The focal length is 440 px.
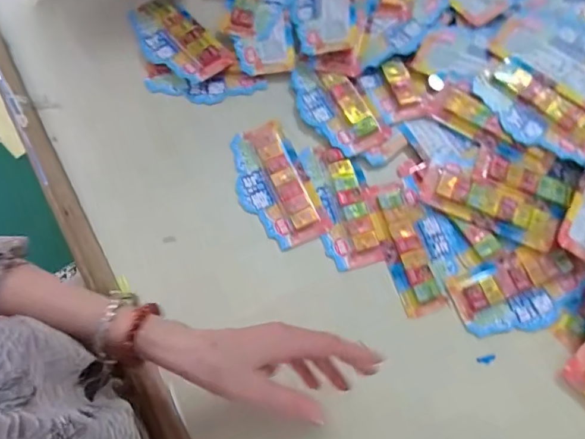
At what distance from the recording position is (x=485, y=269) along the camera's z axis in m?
0.466

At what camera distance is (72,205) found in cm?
44.7

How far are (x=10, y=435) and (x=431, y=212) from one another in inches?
16.33

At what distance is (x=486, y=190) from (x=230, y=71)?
12.53 inches

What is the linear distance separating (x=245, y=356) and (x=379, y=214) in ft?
0.737

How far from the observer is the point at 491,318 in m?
0.447

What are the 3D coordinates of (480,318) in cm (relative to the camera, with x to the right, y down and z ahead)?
(19.0, 10.1, 44.7)

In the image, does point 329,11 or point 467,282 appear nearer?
point 467,282

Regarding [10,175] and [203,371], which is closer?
[203,371]

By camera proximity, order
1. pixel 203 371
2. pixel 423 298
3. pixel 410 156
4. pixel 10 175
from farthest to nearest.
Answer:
pixel 10 175, pixel 410 156, pixel 423 298, pixel 203 371

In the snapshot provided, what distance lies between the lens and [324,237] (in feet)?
1.526

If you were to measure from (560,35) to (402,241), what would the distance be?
28.8cm

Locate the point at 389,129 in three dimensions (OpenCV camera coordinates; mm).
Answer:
(109, -100, 494)

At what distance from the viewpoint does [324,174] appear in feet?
1.602

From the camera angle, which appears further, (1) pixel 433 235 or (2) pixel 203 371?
(1) pixel 433 235

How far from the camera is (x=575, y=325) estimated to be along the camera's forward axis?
0.444 meters

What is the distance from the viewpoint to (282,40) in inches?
20.28

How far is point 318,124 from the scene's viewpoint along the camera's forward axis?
501 mm

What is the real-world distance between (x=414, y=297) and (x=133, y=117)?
1.224ft

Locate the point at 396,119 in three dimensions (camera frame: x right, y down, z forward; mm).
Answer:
(117, -113, 498)

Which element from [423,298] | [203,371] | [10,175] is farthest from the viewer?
[10,175]

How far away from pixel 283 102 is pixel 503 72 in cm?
24.7

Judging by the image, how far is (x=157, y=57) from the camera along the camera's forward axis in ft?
1.703
